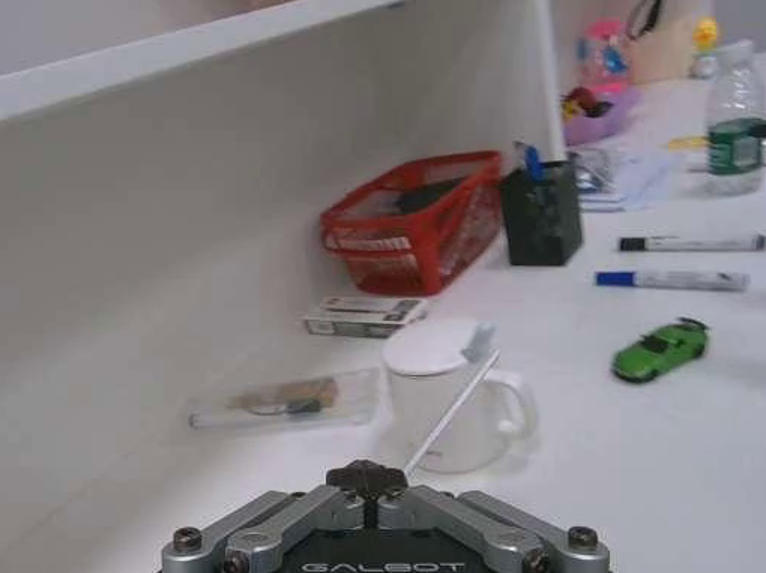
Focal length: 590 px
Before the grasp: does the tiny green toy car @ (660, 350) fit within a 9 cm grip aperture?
yes

